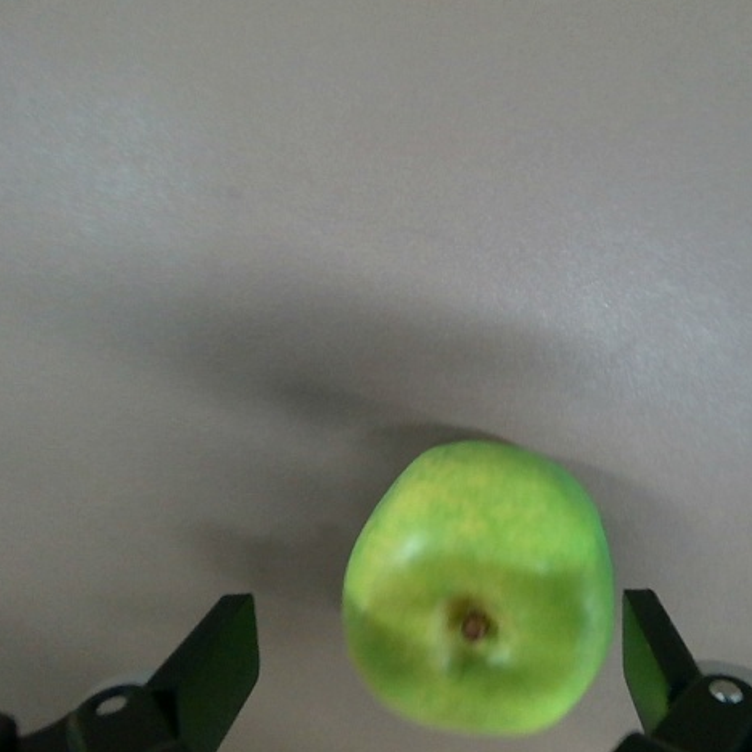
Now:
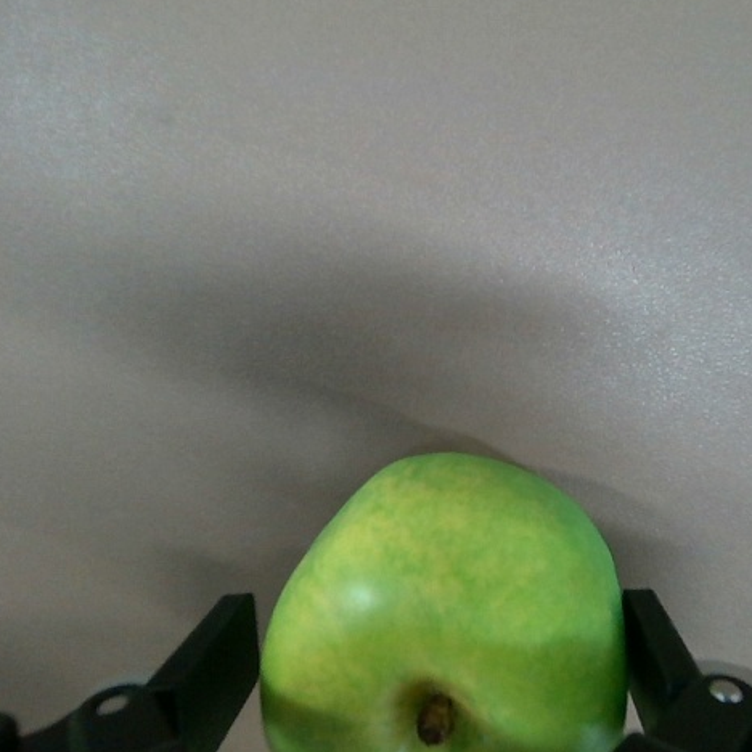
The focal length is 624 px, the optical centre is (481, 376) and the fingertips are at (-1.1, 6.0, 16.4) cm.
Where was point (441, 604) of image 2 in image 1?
[474, 537]
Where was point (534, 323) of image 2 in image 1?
[529, 341]
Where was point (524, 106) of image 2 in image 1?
[514, 174]
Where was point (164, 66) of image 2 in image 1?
[234, 155]
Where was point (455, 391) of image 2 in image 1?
[466, 396]
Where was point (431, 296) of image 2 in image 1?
[447, 324]
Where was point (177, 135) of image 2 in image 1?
[244, 206]
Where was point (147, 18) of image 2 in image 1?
[219, 119]
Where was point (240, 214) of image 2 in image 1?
[293, 265]
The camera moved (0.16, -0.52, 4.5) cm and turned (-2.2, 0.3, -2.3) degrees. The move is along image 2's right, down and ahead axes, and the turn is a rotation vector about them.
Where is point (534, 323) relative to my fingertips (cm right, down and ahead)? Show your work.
Same point in image 1: (529, 341)
Lens distortion: small
Without the rotation = (529, 341) rotated by (2.2, -0.3, 2.3) degrees = (528, 319)
Shift in x = 528 - 534 = -6 px, too small to triangulate
Depth by eye: about 16.5 cm
Right of the camera = (x - centre x) * depth / focal length = (534 - 481) * 16.5 / 624 = 1.4 cm
Down from the camera = (y - centre y) * depth / focal length = (323 - 376) * 16.5 / 624 = -1.4 cm
Offset = (right, down, depth) - fingertips = (1.4, -1.4, 16.5) - (-1.1, 6.0, 16.4) = (2.5, -7.4, 0.1) cm
Is that point where the fingertips would close? no
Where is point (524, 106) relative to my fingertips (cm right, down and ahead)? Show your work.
Same point in image 1: (514, 174)
Lens distortion: small
Without the rotation = (514, 174) rotated by (2.2, -0.3, 2.3) degrees = (520, 149)
Shift in y = 149 - 106 = 43 px
Pixels from centre = 149 - 376 = -227 px
Depth = (focal length * move down - pixels from centre * move ahead) / shift = (624 * (-0.52) - (-227) * 4.5) / 43 = (-324.48 - (-1021.5)) / 43 = 697.02 / 43 = 16.2 cm
Right of the camera = (x - centre x) * depth / focal length = (524 - 481) * 16.2 / 624 = 1.1 cm
Down from the camera = (y - centre y) * depth / focal length = (106 - 376) * 16.2 / 624 = -7.0 cm
Offset = (right, down, depth) - fingertips = (1.1, -7.0, 16.2) - (-1.1, 6.0, 16.4) = (2.2, -13.0, -0.2) cm
Is that point where the fingertips would close? no
